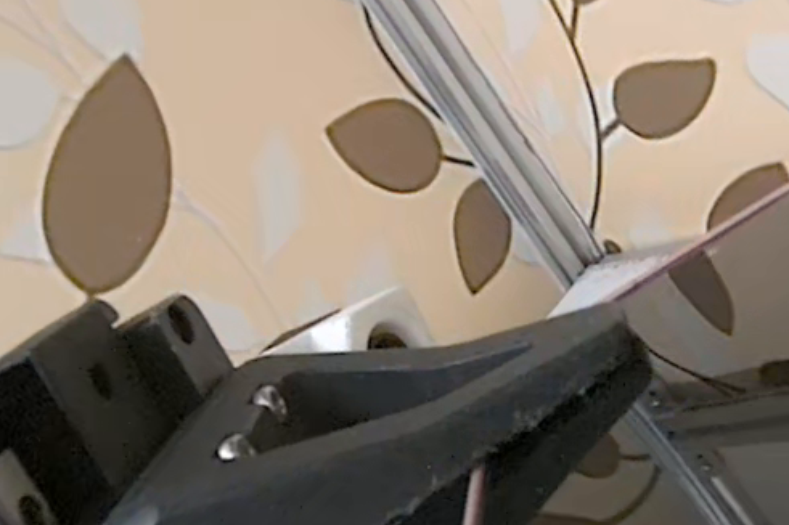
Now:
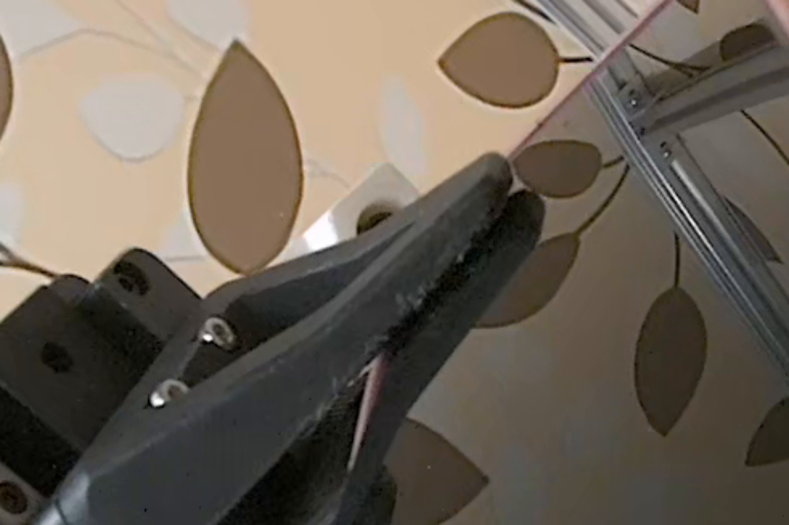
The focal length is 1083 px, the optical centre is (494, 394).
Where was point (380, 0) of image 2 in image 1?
[278, 56]
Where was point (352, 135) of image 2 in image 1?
[227, 179]
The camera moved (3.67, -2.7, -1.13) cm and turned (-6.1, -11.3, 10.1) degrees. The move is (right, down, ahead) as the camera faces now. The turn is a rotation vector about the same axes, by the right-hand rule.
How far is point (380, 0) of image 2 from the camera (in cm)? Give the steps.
Match in image 1: (278, 56)
Lens distortion: small, but non-square pixels can throw off triangulation
Estimated depth: about 80.9 cm
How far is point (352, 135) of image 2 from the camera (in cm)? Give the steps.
Match in image 1: (227, 179)
Lens distortion: small, but non-square pixels can throw off triangulation
Estimated depth: about 80.3 cm
